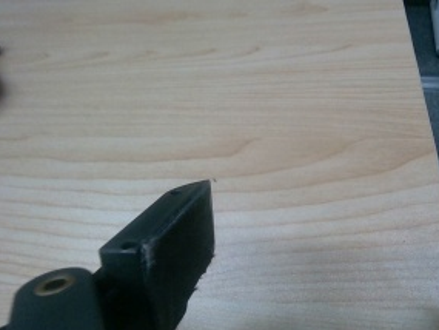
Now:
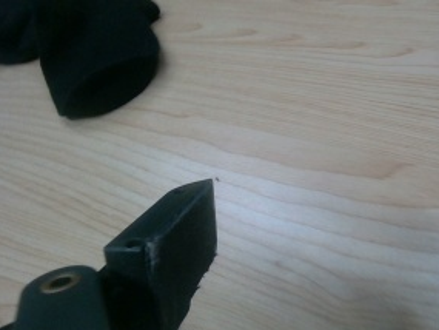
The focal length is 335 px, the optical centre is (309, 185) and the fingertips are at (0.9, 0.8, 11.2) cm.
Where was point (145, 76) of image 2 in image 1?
out of view
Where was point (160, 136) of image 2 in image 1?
out of view
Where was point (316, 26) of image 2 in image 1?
[170, 42]
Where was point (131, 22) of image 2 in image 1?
out of view
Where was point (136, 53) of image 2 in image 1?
out of view
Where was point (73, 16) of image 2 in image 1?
out of view
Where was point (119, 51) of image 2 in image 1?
out of view
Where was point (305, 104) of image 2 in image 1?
[157, 106]
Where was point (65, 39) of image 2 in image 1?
out of view
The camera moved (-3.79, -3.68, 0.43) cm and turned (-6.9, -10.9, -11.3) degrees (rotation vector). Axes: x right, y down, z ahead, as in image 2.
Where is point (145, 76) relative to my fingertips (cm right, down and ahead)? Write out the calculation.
In image 1: out of view, so can't triangulate
Estimated depth ≈ 22.8 cm
Right of the camera = (x - centre x) × depth / focal length = (145 - 309) × 22.8 / 335 = -11.2 cm
Down from the camera = (y - centre y) × depth / focal length = (76 - 185) × 22.8 / 335 = -7.4 cm
From the fingertips = (right, down, depth) - fingertips = (-11.2, -7.4, 22.8) - (0.9, 0.8, 11.2) = (-12.1, -8.2, 11.6) cm
Would the fingertips close on that exact spot? no
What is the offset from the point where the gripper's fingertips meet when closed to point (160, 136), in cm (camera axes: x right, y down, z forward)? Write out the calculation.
In image 1: out of view, so can't triangulate
Estimated depth ≈ 20.0 cm
Right of the camera = (x - centre x) × depth / focal length = (160 - 309) × 20.0 / 335 = -8.9 cm
Down from the camera = (y - centre y) × depth / focal length = (136 - 185) × 20.0 / 335 = -2.9 cm
From the fingertips = (right, down, depth) - fingertips = (-8.9, -2.9, 20.0) - (0.9, 0.8, 11.2) = (-9.8, -3.7, 8.8) cm
Would the fingertips close on that exact spot? no
